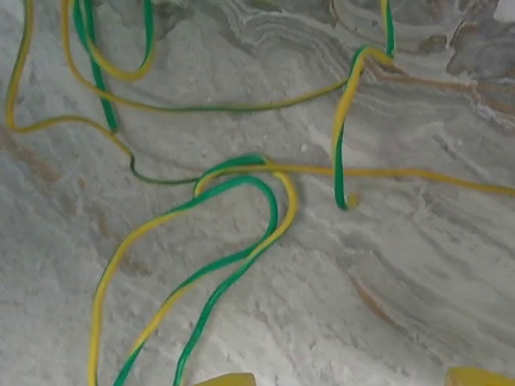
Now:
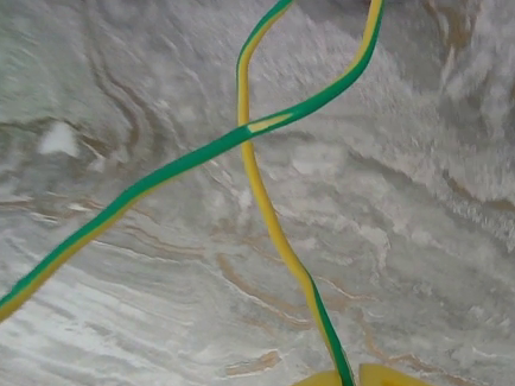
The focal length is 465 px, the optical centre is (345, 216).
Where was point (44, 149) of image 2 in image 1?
[501, 12]
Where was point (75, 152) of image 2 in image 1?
out of view
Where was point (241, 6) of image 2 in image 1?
out of view
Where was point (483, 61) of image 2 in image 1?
out of view
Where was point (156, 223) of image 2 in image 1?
out of view
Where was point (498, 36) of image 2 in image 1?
out of view
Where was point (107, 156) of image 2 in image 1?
out of view
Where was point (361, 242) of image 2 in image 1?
out of view
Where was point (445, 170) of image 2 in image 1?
out of view
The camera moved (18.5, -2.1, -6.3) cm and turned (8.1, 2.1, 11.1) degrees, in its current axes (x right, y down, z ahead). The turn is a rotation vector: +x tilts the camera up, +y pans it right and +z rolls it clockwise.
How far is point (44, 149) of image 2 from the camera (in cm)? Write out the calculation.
Match in image 1: (501, 12)
Lens distortion: small
With the camera's turn undone = (501, 12) rotated by (-8.1, -2.1, -11.1) degrees = (441, 65)
Shift in x = 441 - 44 = 397 px
Pixels from centre = 441 - 345 = 96 px
Depth = (focal length × move right - pixels from centre × move ahead) / shift = (465 × 18.5 - 96 × (-6.3)) / 397 = (8602.5 - (-604.8)) / 397 = 9207.3 / 397 = 23.2 cm
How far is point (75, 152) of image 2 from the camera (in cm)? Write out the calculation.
Match in image 1: out of view, so can't triangulate
Depth by eye ≈ 22.6 cm
